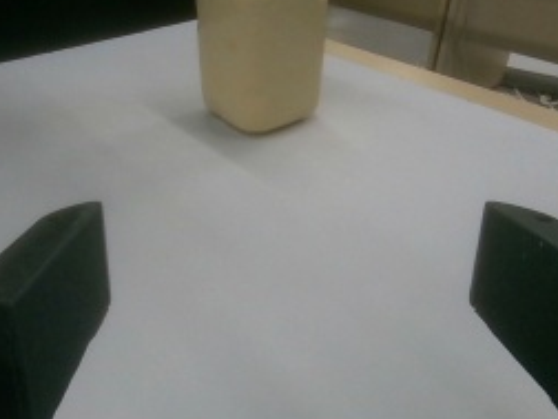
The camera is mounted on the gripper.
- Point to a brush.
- The camera can't see the brush from here.
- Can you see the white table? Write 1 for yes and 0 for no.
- 1
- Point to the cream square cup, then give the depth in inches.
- (262, 49), 14 inches
